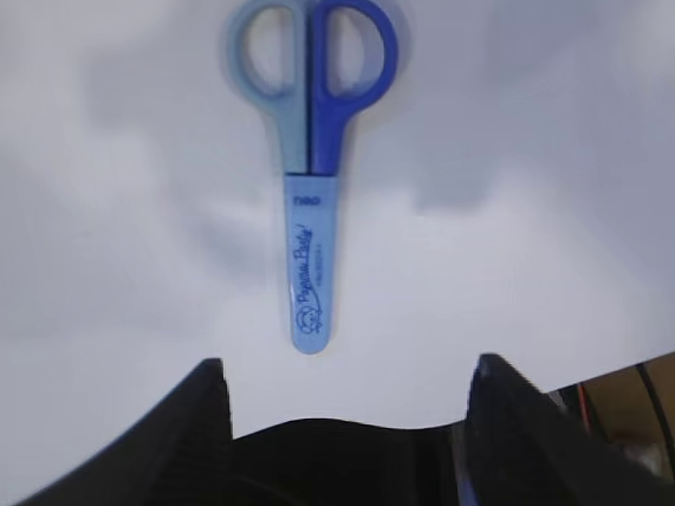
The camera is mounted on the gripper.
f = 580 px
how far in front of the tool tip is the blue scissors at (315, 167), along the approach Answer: Something like 0.083 m.
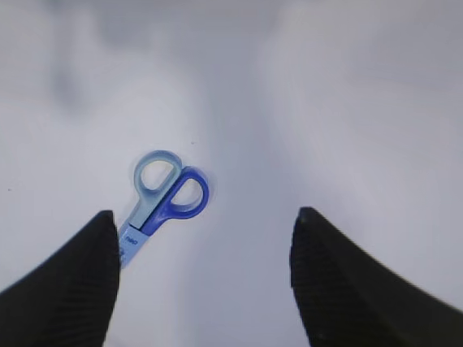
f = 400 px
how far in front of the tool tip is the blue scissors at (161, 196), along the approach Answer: Something like 0.128 m.
